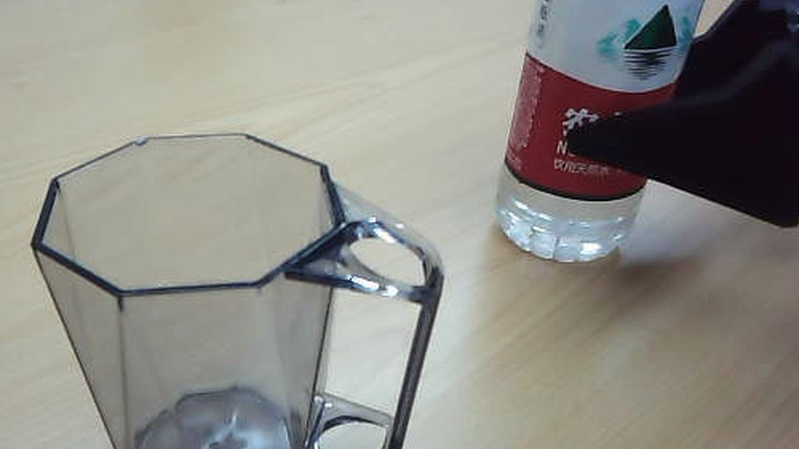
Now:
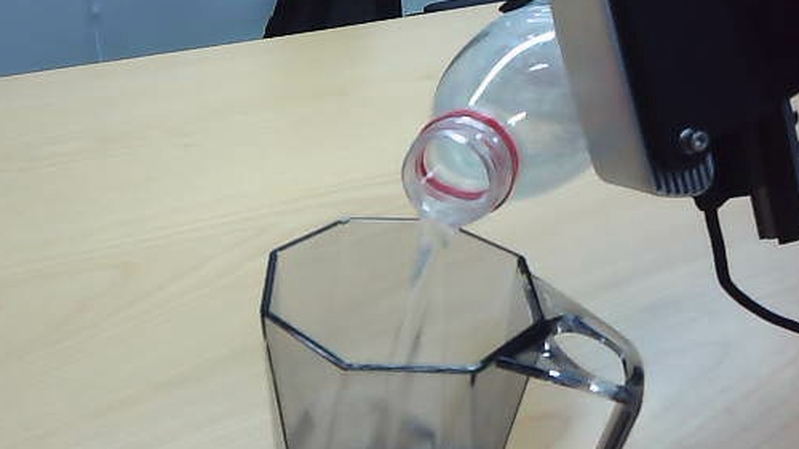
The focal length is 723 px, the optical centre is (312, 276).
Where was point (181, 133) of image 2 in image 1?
[12, 72]
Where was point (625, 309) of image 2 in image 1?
[468, 219]
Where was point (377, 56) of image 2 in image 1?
out of view
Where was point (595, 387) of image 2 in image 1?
[392, 291]
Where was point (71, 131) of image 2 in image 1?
out of view
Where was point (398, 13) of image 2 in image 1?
out of view
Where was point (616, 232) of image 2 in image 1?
[462, 145]
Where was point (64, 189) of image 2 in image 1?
out of view
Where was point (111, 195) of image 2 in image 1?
out of view
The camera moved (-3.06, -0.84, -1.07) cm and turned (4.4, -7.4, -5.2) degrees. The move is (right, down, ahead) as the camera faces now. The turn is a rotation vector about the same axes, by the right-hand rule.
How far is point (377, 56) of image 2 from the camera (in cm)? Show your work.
Match in image 1: out of view, so can't triangulate
Estimated depth: about 73.0 cm
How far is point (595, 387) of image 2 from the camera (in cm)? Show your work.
Match in image 1: (392, 291)
Lens distortion: small
Without the rotation = (392, 291) rotated by (-4.4, 7.4, 5.2) degrees = (485, 359)
Shift in x = 485 - 595 = -110 px
Pixels from centre = 485 - 312 = 173 px
Depth = (focal length * move right - pixels from centre * move ahead) / shift = (723 * (-3.06) - 173 * (-1.07)) / (-110) = (-2212.38 - (-185.11)) / (-110) = -2027.27 / (-110) = 18.4 cm
